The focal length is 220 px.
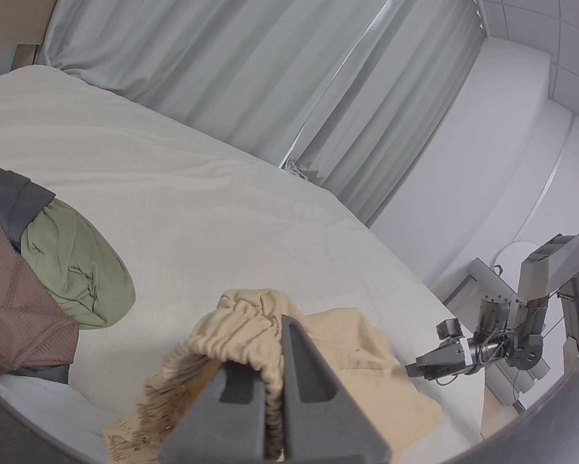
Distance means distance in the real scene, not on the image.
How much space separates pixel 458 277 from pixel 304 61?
7.589ft

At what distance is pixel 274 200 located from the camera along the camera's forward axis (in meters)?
0.740

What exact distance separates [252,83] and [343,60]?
0.594m

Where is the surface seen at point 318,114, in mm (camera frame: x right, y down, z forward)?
(191, -720, 1229)

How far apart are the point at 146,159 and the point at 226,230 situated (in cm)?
26.2

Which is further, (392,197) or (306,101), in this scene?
(392,197)

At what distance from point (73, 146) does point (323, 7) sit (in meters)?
1.285

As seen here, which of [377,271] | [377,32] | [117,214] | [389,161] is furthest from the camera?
[389,161]

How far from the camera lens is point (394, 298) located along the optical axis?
0.638 meters

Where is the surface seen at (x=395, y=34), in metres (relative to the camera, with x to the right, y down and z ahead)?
(0.731, -1.242, 1.002)

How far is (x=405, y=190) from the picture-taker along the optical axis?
2.052 meters

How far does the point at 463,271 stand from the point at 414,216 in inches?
29.94

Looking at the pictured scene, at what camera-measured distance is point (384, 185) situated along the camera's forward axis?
6.523 feet

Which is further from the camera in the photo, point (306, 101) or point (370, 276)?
point (306, 101)

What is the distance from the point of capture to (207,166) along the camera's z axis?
62.0 cm

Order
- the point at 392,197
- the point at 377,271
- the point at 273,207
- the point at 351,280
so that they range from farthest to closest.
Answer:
the point at 392,197 → the point at 377,271 → the point at 273,207 → the point at 351,280

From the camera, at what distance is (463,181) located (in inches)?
67.76

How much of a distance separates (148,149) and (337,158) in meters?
1.327

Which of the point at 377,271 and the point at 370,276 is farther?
the point at 377,271

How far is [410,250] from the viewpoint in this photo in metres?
2.030

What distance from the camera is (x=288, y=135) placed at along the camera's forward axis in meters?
1.243

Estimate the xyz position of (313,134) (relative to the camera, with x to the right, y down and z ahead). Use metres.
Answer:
(0.163, -0.622, 1.319)

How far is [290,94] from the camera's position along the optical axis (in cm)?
106.7
